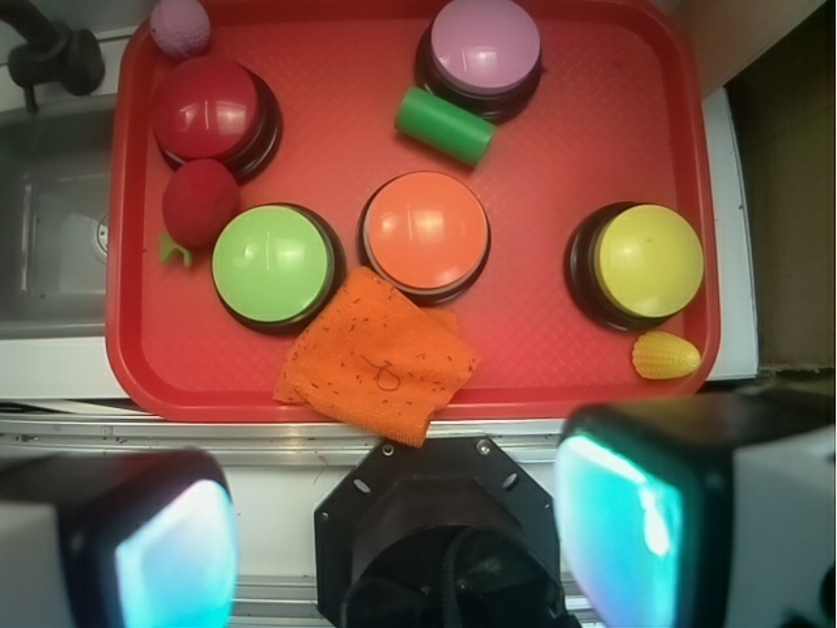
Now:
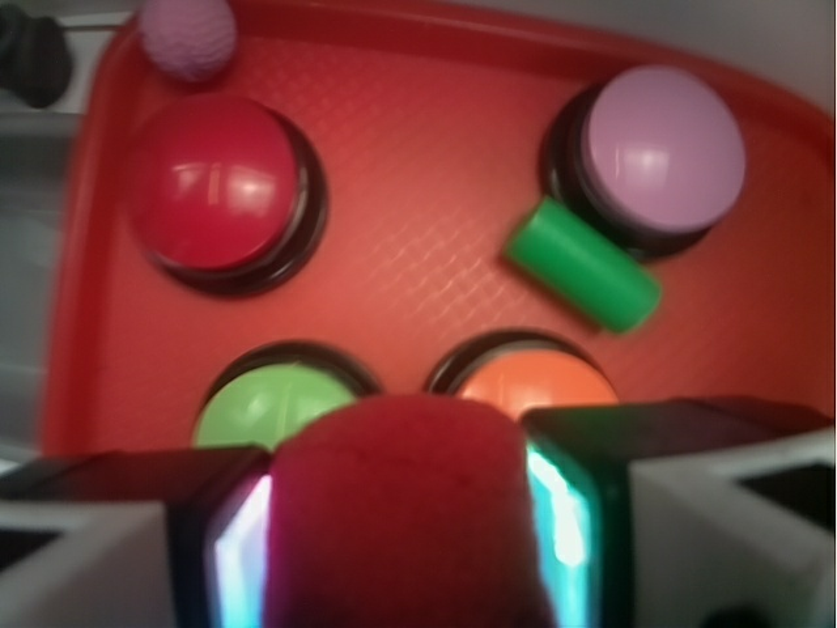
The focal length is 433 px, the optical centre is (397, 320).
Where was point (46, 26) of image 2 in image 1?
[86, 35]
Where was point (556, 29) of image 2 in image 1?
out of view
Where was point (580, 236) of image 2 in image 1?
[436, 104]
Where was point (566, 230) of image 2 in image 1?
[427, 102]
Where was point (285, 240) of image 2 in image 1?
[255, 135]
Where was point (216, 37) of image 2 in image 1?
[198, 26]
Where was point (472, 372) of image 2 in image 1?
[379, 193]
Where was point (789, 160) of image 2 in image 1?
[600, 41]
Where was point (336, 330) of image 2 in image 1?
[297, 196]
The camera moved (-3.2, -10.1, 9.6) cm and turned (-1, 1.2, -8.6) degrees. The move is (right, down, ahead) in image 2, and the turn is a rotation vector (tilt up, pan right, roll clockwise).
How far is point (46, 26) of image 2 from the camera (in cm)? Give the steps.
Same point in image 1: (86, 35)
Lens distortion: too large to triangulate
Depth: about 17.5 cm
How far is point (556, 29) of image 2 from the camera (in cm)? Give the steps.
Same point in image 1: out of view, so can't triangulate
Depth: about 18.3 cm
